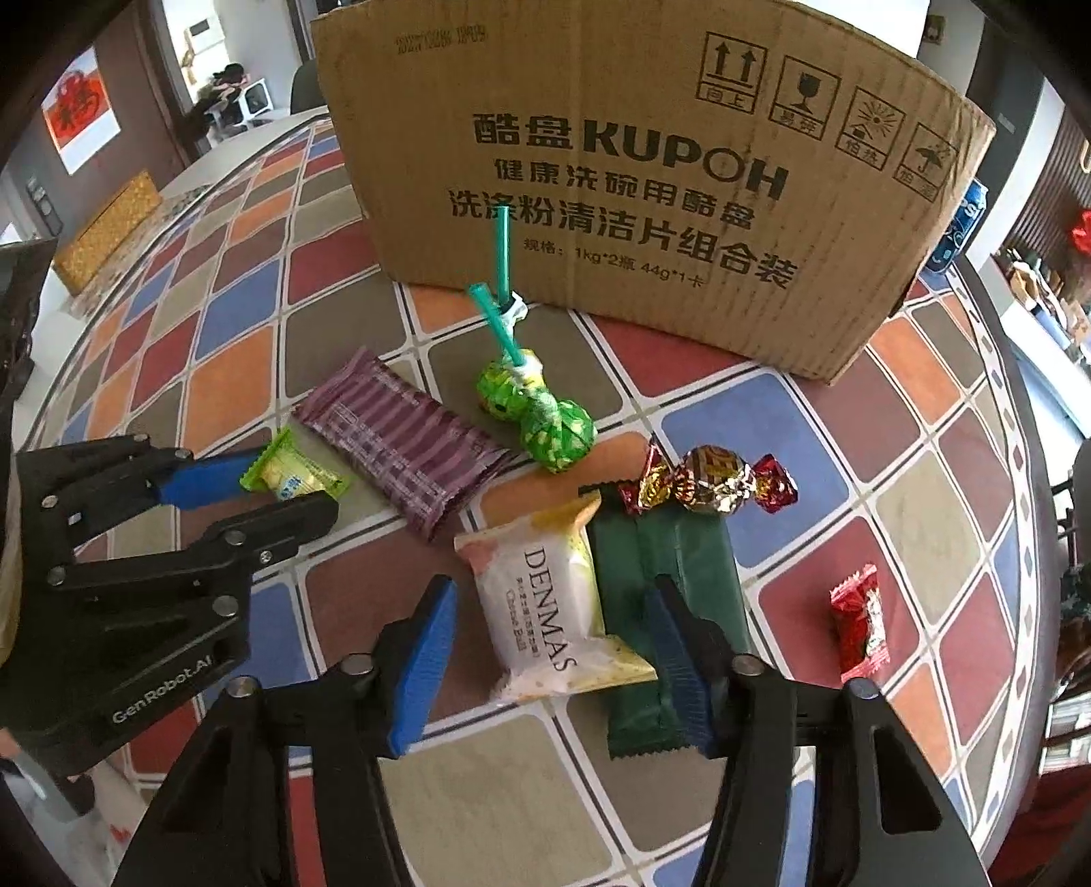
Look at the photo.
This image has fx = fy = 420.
Q1. To place a cup beside the dark green packet at x=672, y=540 on the side away from the purple wafer bar at x=426, y=457, should it go left or right of the dark green packet at x=672, y=540 in the image?
A1. Right

Q2. Were the purple wafer bar at x=426, y=457 swapped with the dark green packet at x=672, y=540, would the purple wafer bar at x=426, y=457 move toward the right side of the frame?
A2. Yes

Q3. Which side should I shove the cardboard box at x=744, y=177 from, right or left, so it slides out of the frame across the closer side edge?
A3. Left

